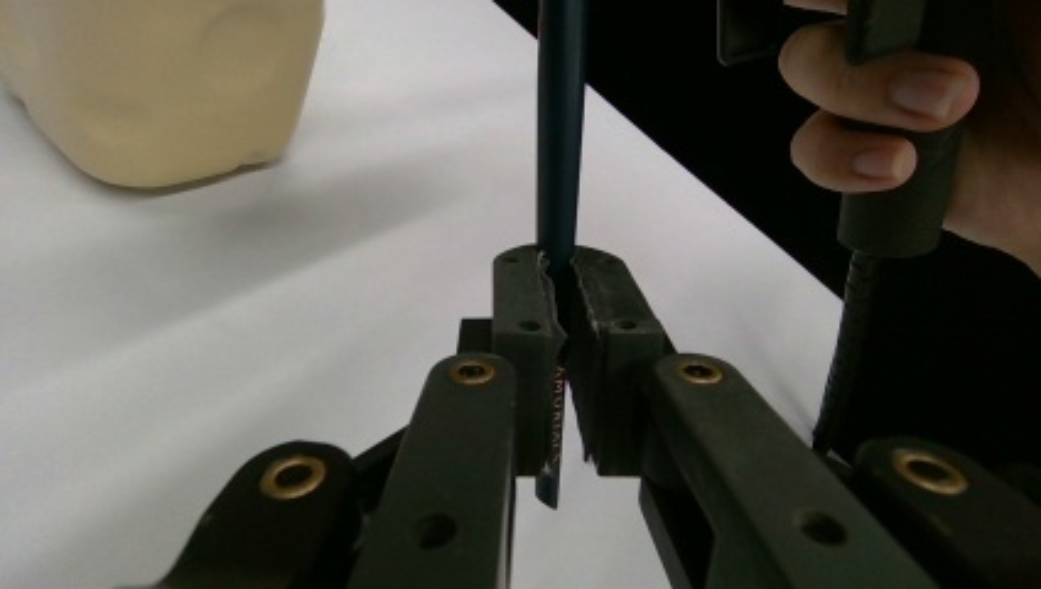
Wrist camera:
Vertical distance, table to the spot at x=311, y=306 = 0.0 inches.
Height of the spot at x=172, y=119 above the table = 1.4 inches.
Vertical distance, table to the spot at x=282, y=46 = 2.5 inches.
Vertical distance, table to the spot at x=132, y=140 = 1.1 inches.
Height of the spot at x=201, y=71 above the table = 2.2 inches.
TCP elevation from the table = 4.1 inches.
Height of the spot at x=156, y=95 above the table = 1.8 inches.
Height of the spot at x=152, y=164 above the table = 0.7 inches.
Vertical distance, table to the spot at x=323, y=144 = 0.0 inches.
